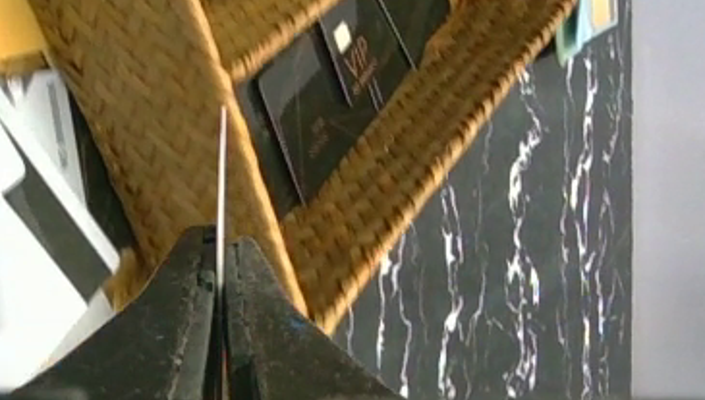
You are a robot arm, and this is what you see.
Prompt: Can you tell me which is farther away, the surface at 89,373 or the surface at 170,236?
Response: Between the surface at 89,373 and the surface at 170,236, the greater distance from the camera belongs to the surface at 170,236.

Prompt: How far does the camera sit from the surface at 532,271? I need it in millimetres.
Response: The camera depth at the surface at 532,271 is 554 mm.

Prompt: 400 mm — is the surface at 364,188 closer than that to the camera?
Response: Yep

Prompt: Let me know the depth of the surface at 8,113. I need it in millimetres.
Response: From where the picture was taken, the surface at 8,113 is about 211 mm away.

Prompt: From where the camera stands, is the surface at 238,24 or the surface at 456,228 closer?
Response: Between the surface at 238,24 and the surface at 456,228, the one closer to the camera is the surface at 238,24.

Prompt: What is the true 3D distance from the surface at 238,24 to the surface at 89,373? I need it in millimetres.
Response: The straight-line distance between the surface at 238,24 and the surface at 89,373 is 171 mm.

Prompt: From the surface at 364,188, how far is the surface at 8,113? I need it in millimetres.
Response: The straight-line distance between the surface at 364,188 and the surface at 8,113 is 139 mm.

